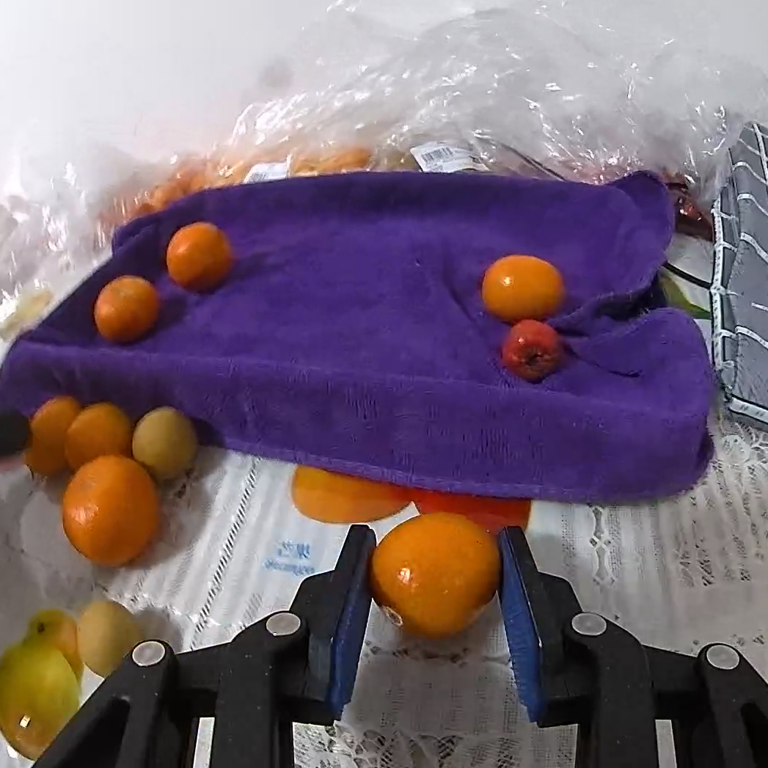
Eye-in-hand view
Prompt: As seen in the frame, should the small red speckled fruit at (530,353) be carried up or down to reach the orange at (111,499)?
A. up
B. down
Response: B

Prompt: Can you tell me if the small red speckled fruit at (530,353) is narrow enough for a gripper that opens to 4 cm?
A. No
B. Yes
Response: B

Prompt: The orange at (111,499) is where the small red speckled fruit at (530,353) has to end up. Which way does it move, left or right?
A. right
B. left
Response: B

